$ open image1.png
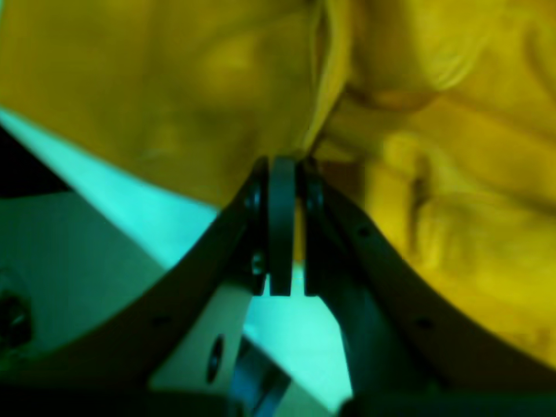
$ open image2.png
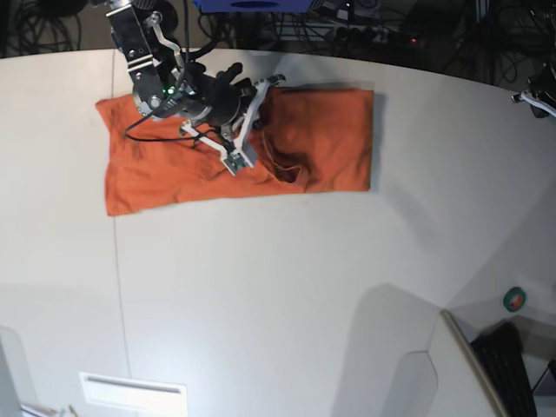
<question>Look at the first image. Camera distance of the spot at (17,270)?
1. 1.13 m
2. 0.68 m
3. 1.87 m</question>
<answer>3</answer>
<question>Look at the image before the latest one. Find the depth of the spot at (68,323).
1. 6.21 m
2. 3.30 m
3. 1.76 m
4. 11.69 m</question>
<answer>3</answer>
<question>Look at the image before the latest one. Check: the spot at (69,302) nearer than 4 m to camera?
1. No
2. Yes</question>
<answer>2</answer>
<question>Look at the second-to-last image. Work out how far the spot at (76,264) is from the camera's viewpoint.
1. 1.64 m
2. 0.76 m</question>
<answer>1</answer>
